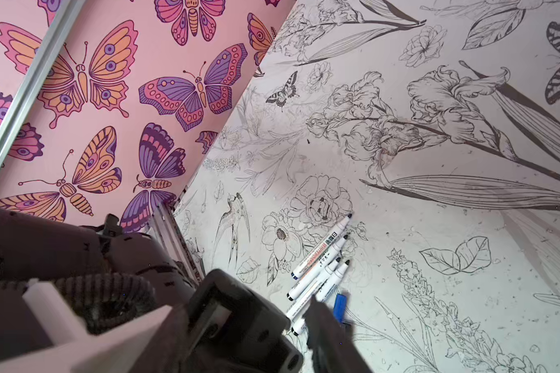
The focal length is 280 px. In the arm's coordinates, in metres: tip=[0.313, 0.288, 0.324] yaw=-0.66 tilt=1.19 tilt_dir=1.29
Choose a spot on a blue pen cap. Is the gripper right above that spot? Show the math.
Blue pen cap: at (340, 304)
Going straight down, the gripper lands at: (446, 339)
Offset right in the image ≈ -0.105 m
Offset up in the image ≈ 0.040 m
Image right, in the arm's axes = (cos(yaw), sin(yaw)) = (cos(-0.66), sin(-0.66)) = (0.790, -0.613)
Image up, in the arm's axes = (-sin(yaw), cos(yaw)) = (0.613, 0.790)
Move = offset right × image right + offset up × image up = -0.105 × (0.790, -0.613) + 0.040 × (0.613, 0.790) = (-0.058, 0.096) m
New position = tip + move = (0.313, 0.288) + (-0.058, 0.096) = (0.255, 0.384) m
Length of the move = √((-0.058)² + 0.096²) = 0.112 m
Lined up (within 0.02 m)? 0.112 ≥ 0.02, so no
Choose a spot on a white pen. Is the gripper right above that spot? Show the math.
White pen: at (301, 268)
Going straight down, the gripper lands at: (446, 339)
Offset right in the image ≈ -0.158 m
Offset up in the image ≈ 0.090 m
Image right, in the arm's axes = (cos(yaw), sin(yaw)) = (cos(-0.66), sin(-0.66)) = (0.790, -0.613)
Image up, in the arm's axes = (-sin(yaw), cos(yaw)) = (0.613, 0.790)
Move = offset right × image right + offset up × image up = -0.158 × (0.790, -0.613) + 0.090 × (0.613, 0.790) = (-0.070, 0.168) m
New position = tip + move = (0.313, 0.288) + (-0.070, 0.168) = (0.243, 0.456) m
Length of the move = √((-0.070)² + 0.168²) = 0.182 m
Lined up (within 0.02 m)? 0.182 ≥ 0.02, so no
